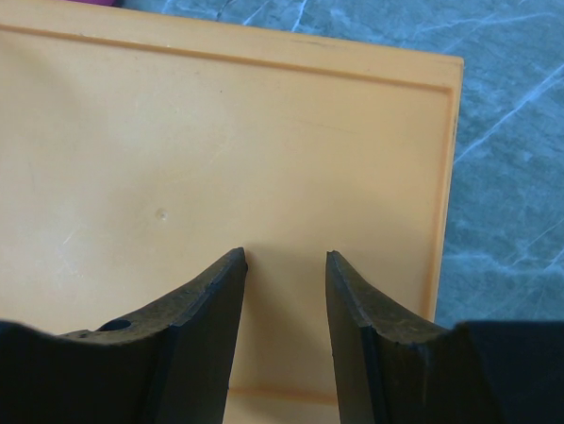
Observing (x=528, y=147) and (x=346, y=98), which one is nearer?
(x=346, y=98)

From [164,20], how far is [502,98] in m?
0.275

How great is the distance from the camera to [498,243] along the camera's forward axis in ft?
0.975

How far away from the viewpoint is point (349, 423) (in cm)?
8.4

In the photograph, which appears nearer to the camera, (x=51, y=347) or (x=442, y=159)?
(x=51, y=347)

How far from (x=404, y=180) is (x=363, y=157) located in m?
0.019

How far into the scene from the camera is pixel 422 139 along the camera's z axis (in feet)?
0.492

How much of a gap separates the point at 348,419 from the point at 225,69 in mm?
132

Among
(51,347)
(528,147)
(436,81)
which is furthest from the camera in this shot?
(528,147)

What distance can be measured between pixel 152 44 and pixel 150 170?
50mm

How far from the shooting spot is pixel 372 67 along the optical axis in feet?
0.491

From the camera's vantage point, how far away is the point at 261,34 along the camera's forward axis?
0.151 meters

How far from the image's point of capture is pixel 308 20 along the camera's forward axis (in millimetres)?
299

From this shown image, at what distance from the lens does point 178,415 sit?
73 millimetres

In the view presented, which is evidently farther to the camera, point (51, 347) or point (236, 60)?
point (236, 60)

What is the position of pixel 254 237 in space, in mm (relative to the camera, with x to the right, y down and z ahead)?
(-11, 10, 152)

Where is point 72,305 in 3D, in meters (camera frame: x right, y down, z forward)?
(-0.084, 0.038, 0.151)

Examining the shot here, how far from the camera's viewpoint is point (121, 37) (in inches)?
5.91

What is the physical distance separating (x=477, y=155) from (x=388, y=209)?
195 millimetres

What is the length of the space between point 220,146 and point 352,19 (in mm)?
213

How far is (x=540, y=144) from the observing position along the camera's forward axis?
0.978 feet

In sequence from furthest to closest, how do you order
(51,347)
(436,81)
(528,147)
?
(528,147) → (436,81) → (51,347)

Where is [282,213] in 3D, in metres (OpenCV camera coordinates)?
(0.000, 0.001, 0.152)
